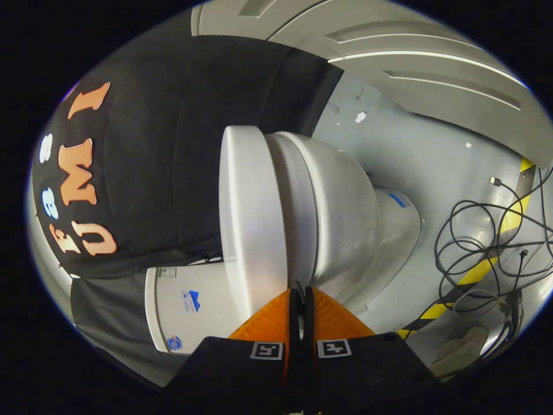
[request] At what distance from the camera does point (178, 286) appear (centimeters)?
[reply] 49.4 centimeters
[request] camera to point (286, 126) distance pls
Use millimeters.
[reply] 920 millimeters
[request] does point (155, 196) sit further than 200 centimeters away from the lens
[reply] No
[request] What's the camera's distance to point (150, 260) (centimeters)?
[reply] 104.6 centimeters
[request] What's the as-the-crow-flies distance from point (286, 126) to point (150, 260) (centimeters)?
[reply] 129.7 centimeters
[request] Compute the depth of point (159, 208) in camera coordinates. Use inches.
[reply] 37.3 inches
